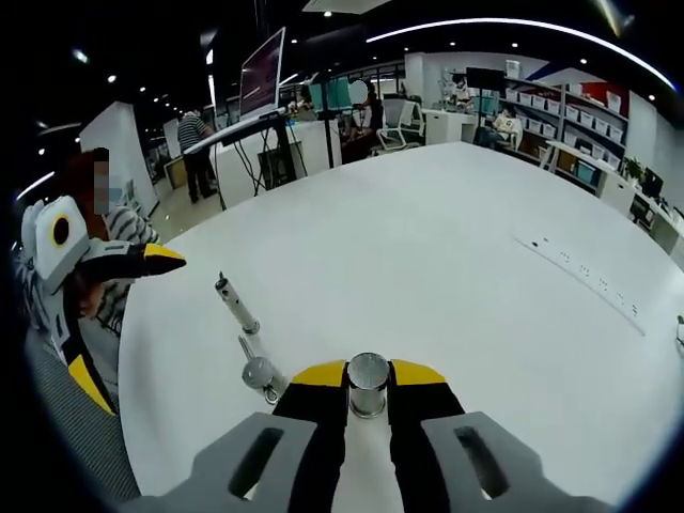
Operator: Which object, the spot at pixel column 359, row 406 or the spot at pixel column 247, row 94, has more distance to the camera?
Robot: The spot at pixel column 247, row 94 is more distant.
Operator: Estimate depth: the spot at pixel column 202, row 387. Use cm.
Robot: Approximately 14.7 cm.
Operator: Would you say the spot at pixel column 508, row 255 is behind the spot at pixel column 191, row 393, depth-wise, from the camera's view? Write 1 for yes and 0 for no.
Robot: 1
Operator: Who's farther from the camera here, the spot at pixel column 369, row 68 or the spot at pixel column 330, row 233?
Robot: The spot at pixel column 369, row 68.
